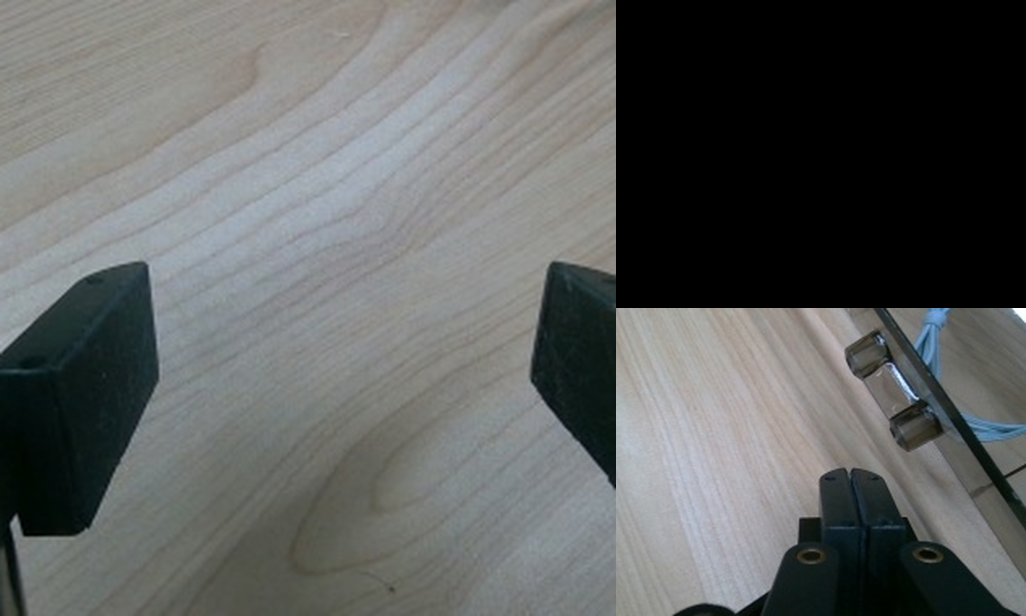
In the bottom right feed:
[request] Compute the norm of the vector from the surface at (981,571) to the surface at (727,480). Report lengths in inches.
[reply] ~3.8 in
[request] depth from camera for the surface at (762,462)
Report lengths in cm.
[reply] ~13.3 cm
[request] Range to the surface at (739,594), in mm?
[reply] ~120 mm
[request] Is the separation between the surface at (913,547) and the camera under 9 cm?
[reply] yes
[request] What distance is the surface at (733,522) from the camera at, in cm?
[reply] ~12.7 cm
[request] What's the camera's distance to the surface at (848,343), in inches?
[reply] ~5.8 in
